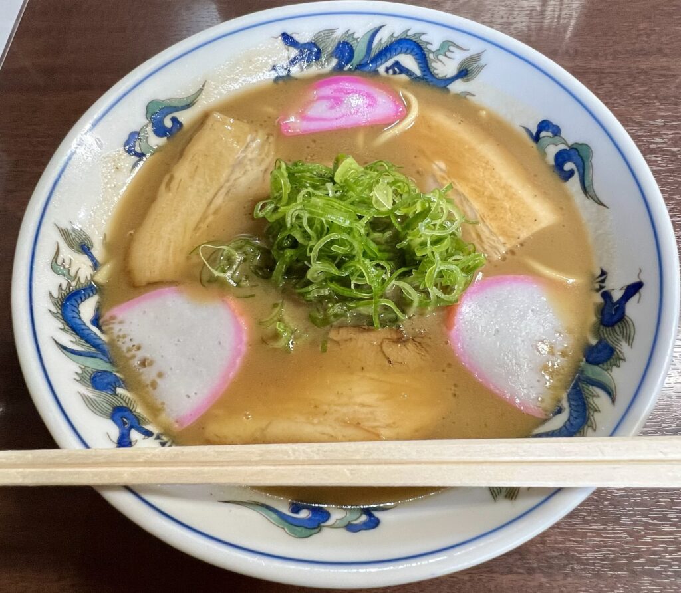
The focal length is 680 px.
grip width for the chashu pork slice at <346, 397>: 0.033 meters
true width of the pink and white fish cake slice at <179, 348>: 0.040 meters
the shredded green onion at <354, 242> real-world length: 0.088 meters
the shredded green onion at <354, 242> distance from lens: 0.204 meters
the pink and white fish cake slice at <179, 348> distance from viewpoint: 0.210 meters
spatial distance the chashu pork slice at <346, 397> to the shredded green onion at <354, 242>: 0.046 meters
